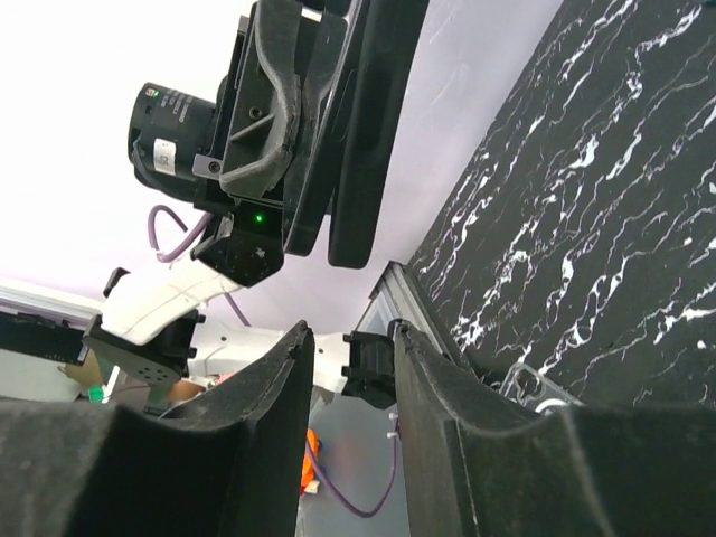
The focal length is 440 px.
Give me the depth of the point at (585, 104). [inches] A rough figure will do. Don't use digits. -> Twenty-one inches.
Of the point at (255, 74) and the point at (535, 247), which sits deeper in the scene? -> The point at (535, 247).
Check whether the point at (686, 352) lies at a greater depth than the point at (465, 195). Write 1 for yes and 0 for no. -> 0
